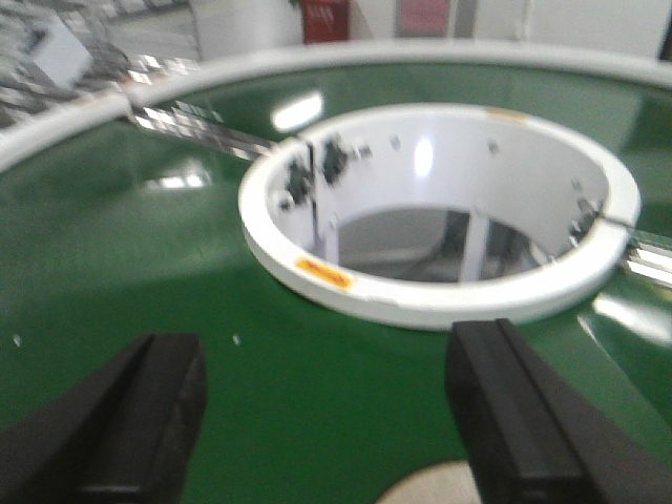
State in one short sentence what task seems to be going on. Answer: The gripper seems to be about to pick up a round beige item from the green surface.
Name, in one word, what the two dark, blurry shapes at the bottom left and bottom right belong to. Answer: Gripper
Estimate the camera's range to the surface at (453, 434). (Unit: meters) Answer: 0.484 metres
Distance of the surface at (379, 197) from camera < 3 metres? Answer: yes
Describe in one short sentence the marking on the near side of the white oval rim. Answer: There is a small orange label on the rim.
